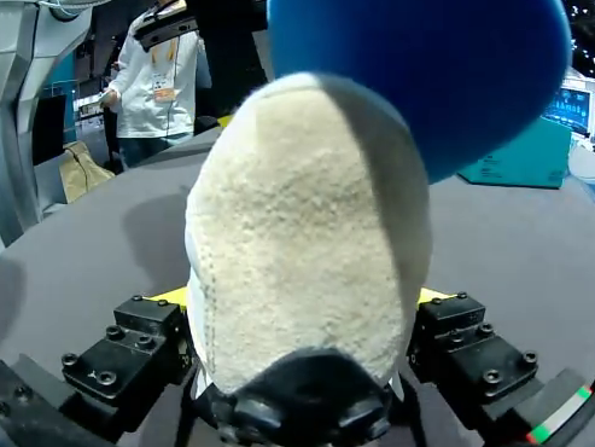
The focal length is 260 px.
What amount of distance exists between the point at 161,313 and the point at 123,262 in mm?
145

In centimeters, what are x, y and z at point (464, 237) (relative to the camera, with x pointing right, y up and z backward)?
(16.5, -1.9, -21.7)

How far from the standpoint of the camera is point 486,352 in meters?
0.052

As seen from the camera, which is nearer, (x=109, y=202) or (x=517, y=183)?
(x=109, y=202)

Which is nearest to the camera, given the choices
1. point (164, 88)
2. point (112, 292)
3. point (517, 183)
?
point (112, 292)

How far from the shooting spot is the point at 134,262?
0.179 meters

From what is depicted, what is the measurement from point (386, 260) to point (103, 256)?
0.761 ft

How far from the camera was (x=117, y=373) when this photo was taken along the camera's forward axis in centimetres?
4.4

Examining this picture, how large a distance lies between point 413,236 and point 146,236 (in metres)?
0.235

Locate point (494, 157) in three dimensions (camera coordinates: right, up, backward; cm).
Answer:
(33.1, 9.9, -32.6)

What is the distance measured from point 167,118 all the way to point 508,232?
1.136 meters

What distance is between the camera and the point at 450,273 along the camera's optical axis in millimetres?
172

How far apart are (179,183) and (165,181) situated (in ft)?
0.082

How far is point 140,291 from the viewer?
0.498 ft

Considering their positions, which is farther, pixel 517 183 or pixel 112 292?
pixel 517 183

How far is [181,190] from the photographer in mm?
317

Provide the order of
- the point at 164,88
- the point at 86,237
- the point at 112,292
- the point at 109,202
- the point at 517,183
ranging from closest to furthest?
the point at 112,292 < the point at 86,237 < the point at 109,202 < the point at 517,183 < the point at 164,88

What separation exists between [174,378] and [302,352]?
54 mm

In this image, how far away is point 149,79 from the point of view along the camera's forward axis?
2.693 ft

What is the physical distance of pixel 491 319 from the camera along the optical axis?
124 mm

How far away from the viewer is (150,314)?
70 mm

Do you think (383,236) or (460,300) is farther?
(460,300)

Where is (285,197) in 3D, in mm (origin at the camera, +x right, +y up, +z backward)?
(-2, 5, -45)
